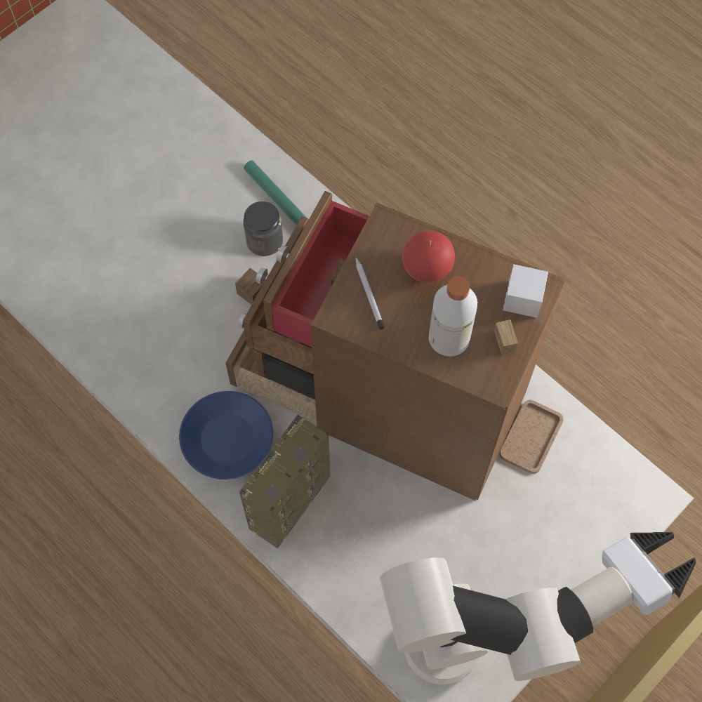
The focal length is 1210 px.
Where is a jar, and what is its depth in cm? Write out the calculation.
Position in the image: (262, 229)
Endpoints: (259, 201), (267, 255)
Size in pixels = sqrt((267 - 259)^2 + (255 - 201)^2) = 55 px
Real size ≈ 10.6 cm
Depth = focal length * real size / size in pixels = 1210 * 10.6 / 55 = 233.2 cm
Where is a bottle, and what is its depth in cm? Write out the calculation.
Position in the image: (453, 317)
Endpoints: (431, 312), (474, 319)
Size in pixels = sqrt((474 - 431)^2 + (319 - 312)^2) = 44 px
Real size ≈ 5.8 cm
Depth = focal length * real size / size in pixels = 1210 * 5.8 / 44 = 159.5 cm
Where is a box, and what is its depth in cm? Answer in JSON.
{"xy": [286, 481], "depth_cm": 189.5}
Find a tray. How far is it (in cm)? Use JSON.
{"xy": [531, 436], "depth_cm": 214.7}
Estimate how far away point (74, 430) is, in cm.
295.3
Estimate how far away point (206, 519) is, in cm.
286.2
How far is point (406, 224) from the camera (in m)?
1.83
